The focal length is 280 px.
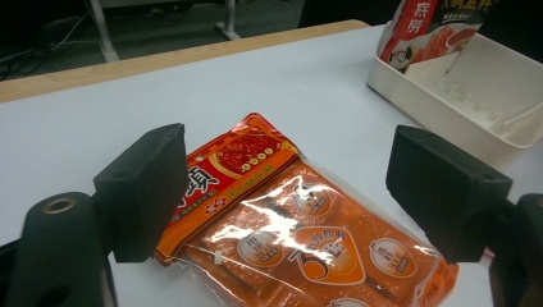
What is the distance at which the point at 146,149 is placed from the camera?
0.267ft

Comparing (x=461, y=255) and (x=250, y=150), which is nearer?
(x=461, y=255)

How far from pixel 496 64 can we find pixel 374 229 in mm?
334

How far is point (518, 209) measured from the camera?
0.215 ft

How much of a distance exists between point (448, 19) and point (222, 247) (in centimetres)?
40.4

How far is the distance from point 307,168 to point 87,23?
2.00 m

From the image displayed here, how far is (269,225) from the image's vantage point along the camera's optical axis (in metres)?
0.23

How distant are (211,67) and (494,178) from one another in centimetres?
39.4

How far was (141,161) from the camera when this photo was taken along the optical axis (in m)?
0.07

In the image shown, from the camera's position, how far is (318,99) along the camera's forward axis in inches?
15.48

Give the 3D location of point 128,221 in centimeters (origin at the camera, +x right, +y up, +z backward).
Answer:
(-3.6, -1.7, -7.0)

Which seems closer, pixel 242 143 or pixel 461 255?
pixel 461 255

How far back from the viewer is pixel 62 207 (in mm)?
64

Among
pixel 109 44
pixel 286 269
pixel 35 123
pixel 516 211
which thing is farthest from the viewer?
pixel 109 44

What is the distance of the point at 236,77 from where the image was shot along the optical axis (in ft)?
1.32

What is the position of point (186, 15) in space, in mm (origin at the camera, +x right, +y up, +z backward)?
(-613, 1006, -2023)

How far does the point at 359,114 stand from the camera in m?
0.38

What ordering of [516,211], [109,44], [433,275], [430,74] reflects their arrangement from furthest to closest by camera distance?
[109,44] > [430,74] > [433,275] > [516,211]

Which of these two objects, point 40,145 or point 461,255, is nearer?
point 461,255

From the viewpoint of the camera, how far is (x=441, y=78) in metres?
0.44

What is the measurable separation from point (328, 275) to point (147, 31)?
6.572 feet

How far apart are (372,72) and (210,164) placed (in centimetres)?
28.4

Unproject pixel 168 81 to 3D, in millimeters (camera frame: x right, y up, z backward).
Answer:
(-137, 97, -373)
